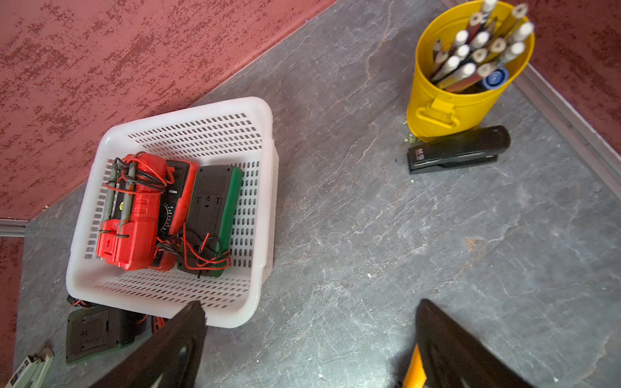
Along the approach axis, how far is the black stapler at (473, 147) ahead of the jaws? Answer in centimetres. 18.2cm
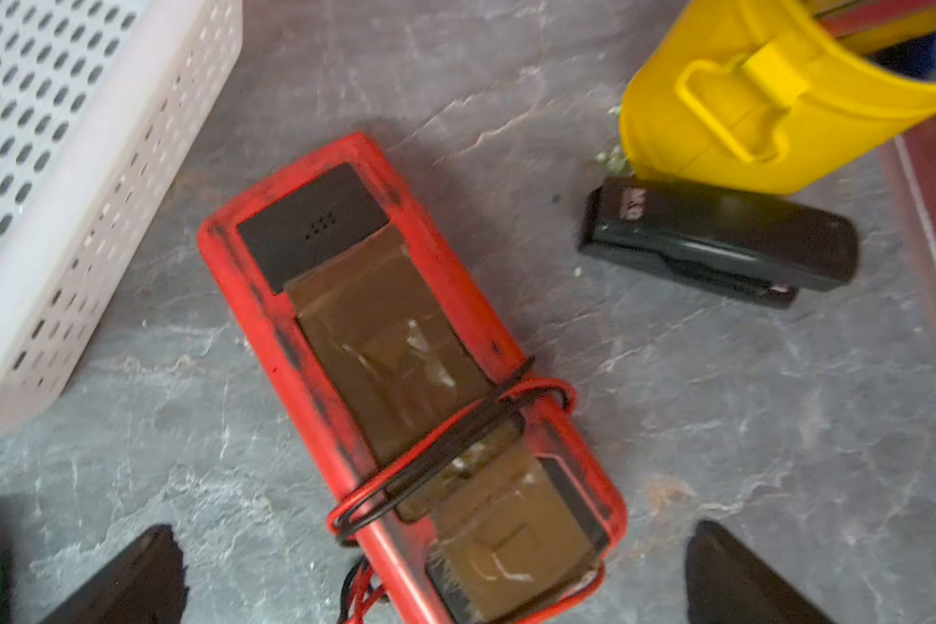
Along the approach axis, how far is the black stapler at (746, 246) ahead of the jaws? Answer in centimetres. 12.9cm
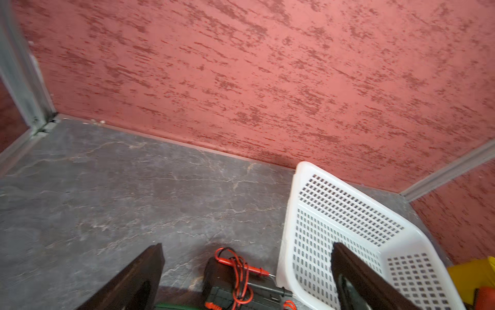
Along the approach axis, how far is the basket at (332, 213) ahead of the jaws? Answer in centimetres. 26.5cm
